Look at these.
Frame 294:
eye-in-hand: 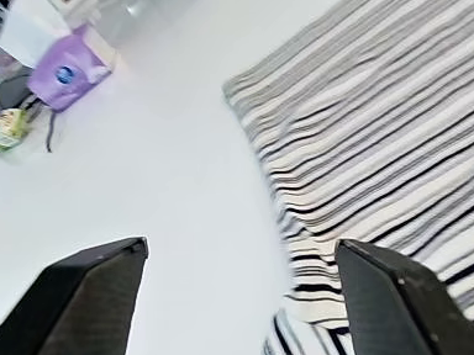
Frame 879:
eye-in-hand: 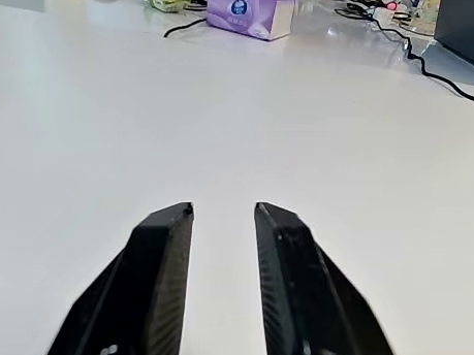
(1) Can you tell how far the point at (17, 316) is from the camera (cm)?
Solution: The point at (17, 316) lies at roughly 11.2 centimetres from the camera.
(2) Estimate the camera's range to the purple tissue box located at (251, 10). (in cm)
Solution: The distance from the camera to the purple tissue box located at (251, 10) is 48.5 centimetres.
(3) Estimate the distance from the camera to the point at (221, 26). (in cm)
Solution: The distance between the lens and the point at (221, 26) is 51.3 centimetres.
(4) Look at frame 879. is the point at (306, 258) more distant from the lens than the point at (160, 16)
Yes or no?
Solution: No.
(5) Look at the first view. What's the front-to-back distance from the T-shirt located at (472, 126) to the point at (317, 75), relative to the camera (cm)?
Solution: Taking the T-shirt located at (472, 126) as the reference, the point at (317, 75) is farther away by 9.8 centimetres.
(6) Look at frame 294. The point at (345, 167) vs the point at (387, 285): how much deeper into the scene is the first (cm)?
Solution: Taking the point at (387, 285) as the reference, the point at (345, 167) is farther away by 13.9 centimetres.
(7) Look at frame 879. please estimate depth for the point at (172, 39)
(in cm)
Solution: In camera coordinates, the point at (172, 39) has a depth of 43.9 centimetres.
